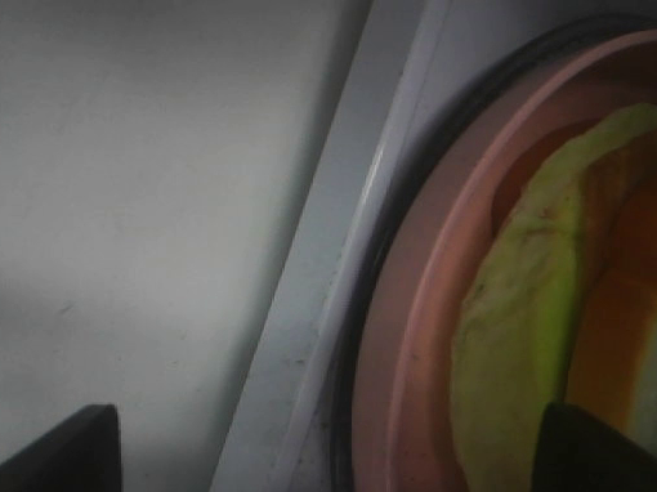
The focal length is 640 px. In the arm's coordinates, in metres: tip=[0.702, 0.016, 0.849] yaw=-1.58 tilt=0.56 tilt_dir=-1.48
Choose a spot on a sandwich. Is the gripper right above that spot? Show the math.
Sandwich: at (640, 322)
Going straight down, the gripper lands at: (155, 302)
Offset right in the picture ≈ 0.110 m
Offset up in the picture ≈ 0.001 m
Picture right, in the arm's axes = (cos(yaw), sin(yaw)) = (cos(-1.58), sin(-1.58)) = (-0.009, -1.000)
Picture up, in the arm's axes = (-sin(yaw), cos(yaw)) = (1.000, -0.009)
Move = offset right · picture right + offset up · picture up = 0.110 · (-0.009, -1.000) + 0.001 · (1.000, -0.009) = (0.000, -0.110) m
Target = tip + move = (0.702, 0.016) + (0.000, -0.110) = (0.702, -0.094) m
Length of the move = √(0.000² + (-0.110)²) = 0.110 m
Lined up (within 0.02 m)? 0.110 ≥ 0.02, so no
